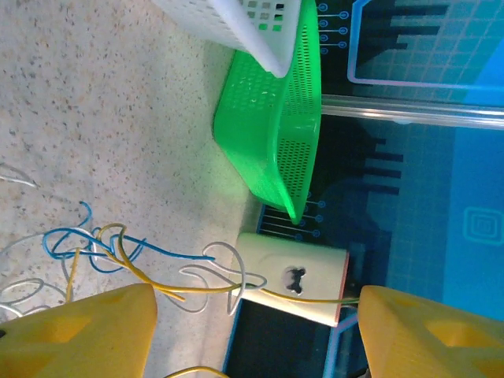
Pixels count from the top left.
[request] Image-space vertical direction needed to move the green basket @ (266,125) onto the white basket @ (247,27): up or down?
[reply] Up
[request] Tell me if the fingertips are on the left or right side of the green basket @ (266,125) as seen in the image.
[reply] Left
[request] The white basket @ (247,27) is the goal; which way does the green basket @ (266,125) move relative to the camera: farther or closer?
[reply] Closer
